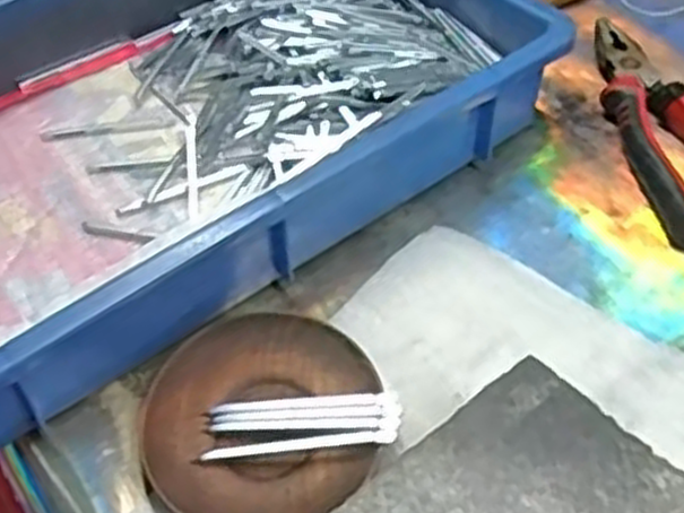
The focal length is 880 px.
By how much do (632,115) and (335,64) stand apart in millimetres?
184

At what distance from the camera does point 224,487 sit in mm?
417

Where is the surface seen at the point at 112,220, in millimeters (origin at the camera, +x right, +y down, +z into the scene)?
(-138, -21, 523)

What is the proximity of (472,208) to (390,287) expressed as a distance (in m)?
0.077

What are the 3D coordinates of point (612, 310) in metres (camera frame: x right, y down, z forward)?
(0.139, 0.027, 0.479)

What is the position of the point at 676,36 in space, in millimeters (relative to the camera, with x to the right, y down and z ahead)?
(234, -155, 630)

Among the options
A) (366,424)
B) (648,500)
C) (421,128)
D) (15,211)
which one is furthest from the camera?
(15,211)

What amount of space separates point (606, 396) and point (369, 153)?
16.4 cm

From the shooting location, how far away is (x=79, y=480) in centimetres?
42.7

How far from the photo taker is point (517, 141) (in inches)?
22.15

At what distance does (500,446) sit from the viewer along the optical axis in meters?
0.366

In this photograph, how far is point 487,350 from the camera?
459 millimetres

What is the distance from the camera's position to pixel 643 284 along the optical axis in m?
0.490

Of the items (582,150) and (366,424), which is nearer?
(366,424)

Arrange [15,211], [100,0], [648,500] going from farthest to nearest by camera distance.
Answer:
[100,0], [15,211], [648,500]

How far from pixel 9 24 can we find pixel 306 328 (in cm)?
30.0

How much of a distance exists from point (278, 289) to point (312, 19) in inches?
7.87

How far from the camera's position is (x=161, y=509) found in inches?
16.39

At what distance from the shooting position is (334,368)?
0.451 m

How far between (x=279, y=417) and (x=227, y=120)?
0.714ft

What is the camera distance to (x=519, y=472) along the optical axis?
0.359 m

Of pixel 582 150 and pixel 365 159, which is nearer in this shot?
pixel 365 159

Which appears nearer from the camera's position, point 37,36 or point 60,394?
point 60,394
